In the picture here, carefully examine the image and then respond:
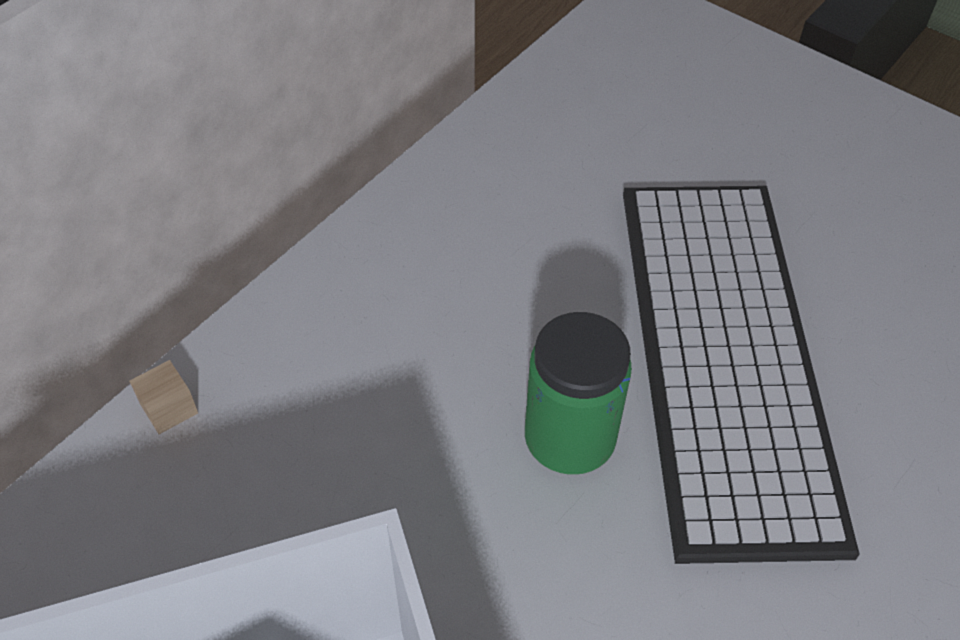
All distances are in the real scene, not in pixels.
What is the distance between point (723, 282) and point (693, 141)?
18.6 centimetres

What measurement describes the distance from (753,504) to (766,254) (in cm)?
24.3

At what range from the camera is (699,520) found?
777 millimetres

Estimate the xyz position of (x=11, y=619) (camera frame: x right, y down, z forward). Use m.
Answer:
(-0.247, 0.158, 0.569)

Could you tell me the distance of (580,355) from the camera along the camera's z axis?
2.405 ft

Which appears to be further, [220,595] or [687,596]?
[687,596]

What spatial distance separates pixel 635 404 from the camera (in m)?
0.851

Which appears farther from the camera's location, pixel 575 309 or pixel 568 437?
pixel 575 309

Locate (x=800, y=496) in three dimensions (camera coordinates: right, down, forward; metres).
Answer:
(0.233, 0.128, 0.785)

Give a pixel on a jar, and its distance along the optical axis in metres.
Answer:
[576,392], 0.722 metres

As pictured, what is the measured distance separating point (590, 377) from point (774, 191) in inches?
14.41

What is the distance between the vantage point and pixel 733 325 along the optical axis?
87.9cm

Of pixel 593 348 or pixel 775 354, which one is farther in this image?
pixel 775 354

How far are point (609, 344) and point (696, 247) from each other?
22.6cm

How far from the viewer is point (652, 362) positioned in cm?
85.8

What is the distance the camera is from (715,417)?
825 millimetres

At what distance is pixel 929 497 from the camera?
80.4 cm

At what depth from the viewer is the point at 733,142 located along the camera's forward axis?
3.369ft

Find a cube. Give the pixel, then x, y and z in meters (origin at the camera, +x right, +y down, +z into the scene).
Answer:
(164,397), at (-0.237, 0.058, 0.812)
